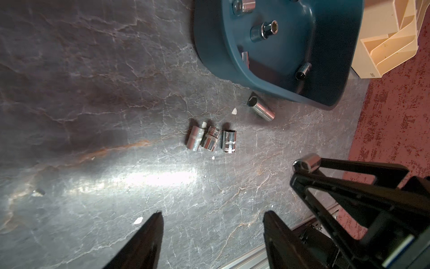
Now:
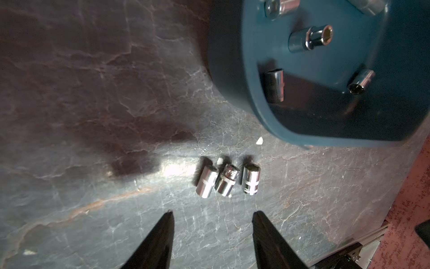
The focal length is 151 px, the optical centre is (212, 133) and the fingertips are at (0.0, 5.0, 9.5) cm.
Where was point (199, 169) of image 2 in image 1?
[188, 130]
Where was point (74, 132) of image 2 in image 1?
[88, 83]
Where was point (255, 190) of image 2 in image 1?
[233, 148]
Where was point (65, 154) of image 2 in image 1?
[79, 101]
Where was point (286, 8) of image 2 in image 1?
[247, 7]
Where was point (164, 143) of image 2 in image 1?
[160, 103]
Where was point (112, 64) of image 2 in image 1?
[122, 31]
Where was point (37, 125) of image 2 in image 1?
[58, 72]
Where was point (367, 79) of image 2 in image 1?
[307, 69]
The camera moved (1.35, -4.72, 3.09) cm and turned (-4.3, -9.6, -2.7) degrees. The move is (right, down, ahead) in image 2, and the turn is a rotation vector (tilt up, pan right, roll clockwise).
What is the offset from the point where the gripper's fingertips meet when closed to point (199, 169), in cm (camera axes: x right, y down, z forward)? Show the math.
Match in image 1: (188, 130)
Lens distortion: small
With the camera's turn undone = (188, 130) rotated by (4.3, 9.6, 2.7) degrees = (214, 118)
Disparity in y = 118 - 169 = -51 px
Pixels from centre = 118 - 133 = -15 px
Depth = (focal length × move down - pixels from centre × move ahead) / disparity = (151 × (-4.72) - (-15) × 3.09) / (-51) = (-712.72 - (-46.35)) / (-51) = -666.37 / (-51) = 13.1 cm
Right of the camera ≈ -1.2 cm
Down from the camera ≈ 2.9 cm
Offset = (right, down, depth) - fingertips = (-1.2, 2.9, 13.1) - (0.0, 5.0, 9.5) = (-1.2, -2.1, 3.6) cm
Would closing now pinch that exact spot? no
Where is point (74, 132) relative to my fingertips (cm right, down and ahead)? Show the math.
Match in image 1: (88, 83)
Lens distortion: small
With the camera's turn undone = (88, 83) rotated by (4.3, 9.6, 2.7) degrees = (125, 72)
Disparity in y = 72 - 132 = -60 px
Pixels from centre = 72 - 133 = -61 px
Depth = (focal length × move down - pixels from centre × move ahead) / disparity = (151 × (-4.72) - (-61) × 3.09) / (-60) = (-712.72 - (-188.49)) / (-60) = -524.23 / (-60) = 8.7 cm
Right of the camera = (x - centre x) × depth / focal length = (74 - 212) × 8.7 / 151 = -8.0 cm
Down from the camera = (y - centre y) × depth / focal length = (132 - 133) × 8.7 / 151 = -0.1 cm
Offset = (right, down, depth) - fingertips = (-8.0, -0.1, 8.7) - (0.0, 5.0, 9.5) = (-8.0, -5.1, -0.8) cm
Would closing now pinch that exact spot? no
